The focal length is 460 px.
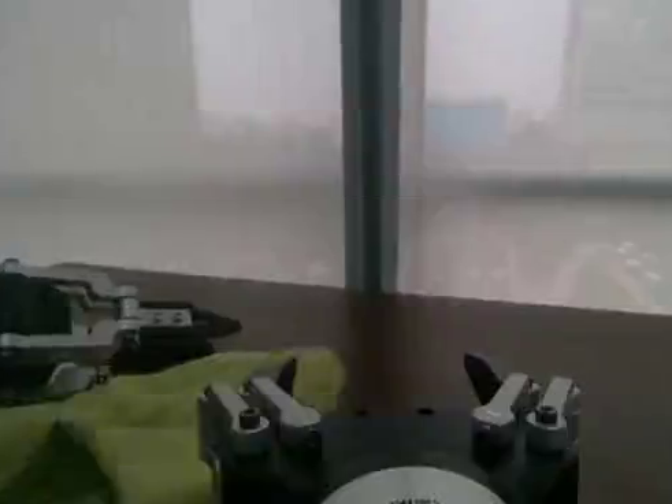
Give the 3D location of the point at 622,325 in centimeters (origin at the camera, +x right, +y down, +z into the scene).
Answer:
(34.4, 8.8, 52.0)

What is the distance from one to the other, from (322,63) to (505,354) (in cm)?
58.4

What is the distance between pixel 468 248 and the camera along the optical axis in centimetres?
80.9

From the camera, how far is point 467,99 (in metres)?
0.753

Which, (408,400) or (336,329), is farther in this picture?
(336,329)

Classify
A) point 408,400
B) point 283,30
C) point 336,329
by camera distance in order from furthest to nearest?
1. point 283,30
2. point 336,329
3. point 408,400

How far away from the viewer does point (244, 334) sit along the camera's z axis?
1.734 ft

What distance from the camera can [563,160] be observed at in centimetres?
73.1

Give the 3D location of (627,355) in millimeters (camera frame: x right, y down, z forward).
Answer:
(303, 107, 448)

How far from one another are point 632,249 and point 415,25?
0.523m

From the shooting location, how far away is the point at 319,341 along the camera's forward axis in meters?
0.506

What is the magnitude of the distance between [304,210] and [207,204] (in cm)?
20.5

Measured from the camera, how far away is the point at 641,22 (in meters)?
0.657

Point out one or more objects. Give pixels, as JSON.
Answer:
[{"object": "shirt", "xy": [100, 425]}]

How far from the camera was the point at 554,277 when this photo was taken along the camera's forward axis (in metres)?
0.776

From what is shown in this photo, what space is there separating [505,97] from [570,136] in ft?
0.402

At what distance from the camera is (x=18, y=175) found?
1.049 metres

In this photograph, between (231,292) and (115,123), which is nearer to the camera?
(231,292)
